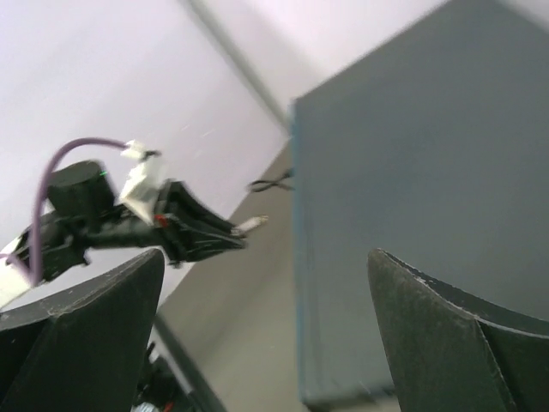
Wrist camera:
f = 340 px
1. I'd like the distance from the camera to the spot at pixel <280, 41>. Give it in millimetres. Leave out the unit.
755
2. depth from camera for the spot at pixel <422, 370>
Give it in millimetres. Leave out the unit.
95
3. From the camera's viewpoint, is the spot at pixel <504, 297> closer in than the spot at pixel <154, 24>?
yes
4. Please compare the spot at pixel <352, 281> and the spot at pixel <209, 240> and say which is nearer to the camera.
spot at pixel <352, 281>
